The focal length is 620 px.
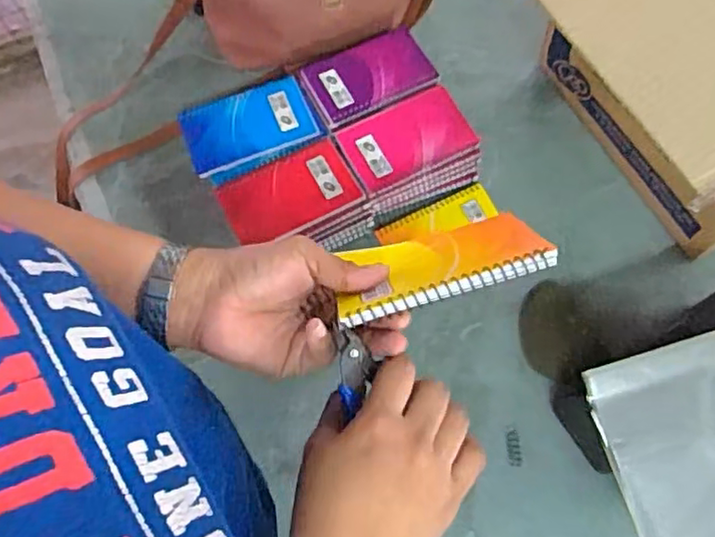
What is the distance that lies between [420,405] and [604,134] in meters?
0.464

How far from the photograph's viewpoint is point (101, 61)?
77.7 cm

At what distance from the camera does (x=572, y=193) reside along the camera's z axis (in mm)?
673

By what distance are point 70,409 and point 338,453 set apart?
0.139 m

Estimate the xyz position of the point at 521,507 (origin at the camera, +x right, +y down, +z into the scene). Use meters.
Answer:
(0.149, 0.217, 0.557)

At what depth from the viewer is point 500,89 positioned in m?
0.729

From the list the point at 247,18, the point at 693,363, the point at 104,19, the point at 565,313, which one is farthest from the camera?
the point at 104,19

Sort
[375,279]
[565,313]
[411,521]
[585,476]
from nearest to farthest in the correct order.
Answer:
[411,521] → [375,279] → [585,476] → [565,313]

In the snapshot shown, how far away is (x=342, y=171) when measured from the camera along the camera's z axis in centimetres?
63.8

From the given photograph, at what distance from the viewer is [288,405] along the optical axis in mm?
611

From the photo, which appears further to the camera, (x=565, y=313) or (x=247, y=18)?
(x=247, y=18)

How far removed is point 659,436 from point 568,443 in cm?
11.9

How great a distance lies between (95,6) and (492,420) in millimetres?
704

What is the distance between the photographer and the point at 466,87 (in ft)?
2.413

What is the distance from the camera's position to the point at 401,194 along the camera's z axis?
2.143 ft

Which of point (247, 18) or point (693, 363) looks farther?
point (247, 18)

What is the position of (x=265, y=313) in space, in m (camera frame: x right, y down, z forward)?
(-0.056, 0.027, 0.381)

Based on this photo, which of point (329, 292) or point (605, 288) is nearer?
point (329, 292)

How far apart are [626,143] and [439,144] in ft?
0.644

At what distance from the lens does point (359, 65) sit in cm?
68.3

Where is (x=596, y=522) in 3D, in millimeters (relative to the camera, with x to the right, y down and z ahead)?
(210, 224, 538)

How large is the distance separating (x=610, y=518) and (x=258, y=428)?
0.327 meters

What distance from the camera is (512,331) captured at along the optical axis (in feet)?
2.034
